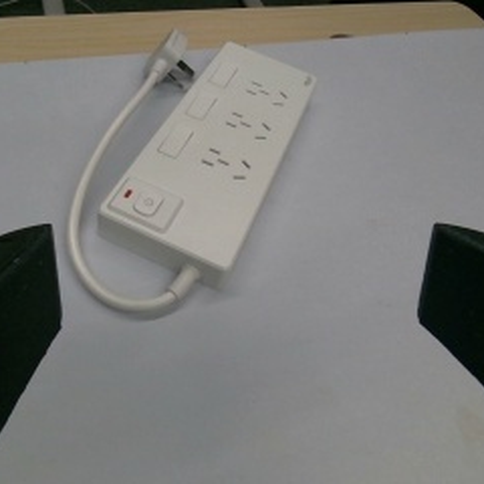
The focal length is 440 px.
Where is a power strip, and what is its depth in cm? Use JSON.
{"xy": [180, 206], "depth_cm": 26.8}
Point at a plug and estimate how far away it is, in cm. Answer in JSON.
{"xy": [166, 65], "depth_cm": 34.6}
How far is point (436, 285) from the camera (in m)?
0.10
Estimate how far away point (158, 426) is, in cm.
22.0
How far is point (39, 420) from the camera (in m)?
0.21
